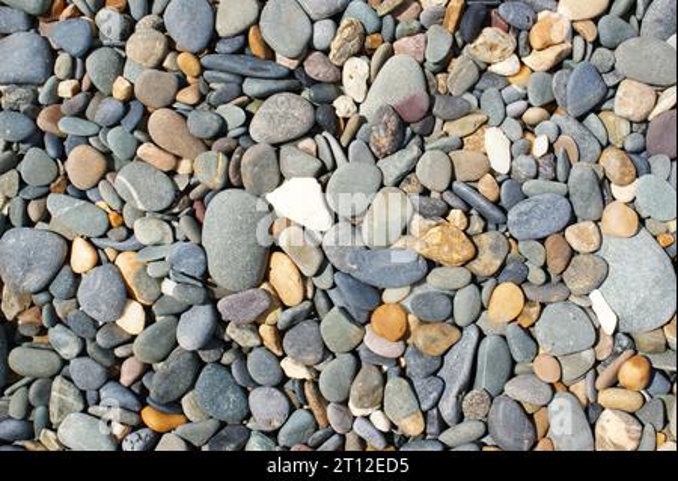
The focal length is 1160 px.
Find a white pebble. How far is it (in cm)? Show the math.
Location: (497, 150)
Endpoints: (491, 127), (503, 172)
Apparent size = sqrt((503 - 491)^2 + (172 - 127)^2) = 47 px
Actual size: about 2.8 cm
Depth = focal length * actual size / apparent size = 1160 * 2.8 / 47 = 69.1 cm
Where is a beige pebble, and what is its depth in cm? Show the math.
Location: (285, 279)
Endpoints: (274, 252), (296, 305)
Apparent size = sqrt((296 - 274)^2 + (305 - 252)^2) = 57 px
Actual size: about 3.4 cm
Depth = focal length * actual size / apparent size = 1160 * 3.4 / 57 = 69.2 cm
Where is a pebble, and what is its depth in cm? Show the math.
Location: (234, 240)
Endpoints: (229, 190), (238, 290)
Apparent size = sqrt((238 - 229)^2 + (290 - 190)^2) = 100 px
Actual size: about 6.0 cm
Depth = focal length * actual size / apparent size = 1160 * 6.0 / 100 = 69.6 cm
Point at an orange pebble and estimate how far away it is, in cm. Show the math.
Location: (161, 419)
Endpoints: (142, 416), (186, 422)
Apparent size = sqrt((186 - 142)^2 + (422 - 416)^2) = 44 px
Actual size: about 2.7 cm
Depth = focal length * actual size / apparent size = 1160 * 2.7 / 44 = 71.2 cm
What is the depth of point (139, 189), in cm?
70.6
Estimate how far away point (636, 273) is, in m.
0.691
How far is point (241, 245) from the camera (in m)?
0.696
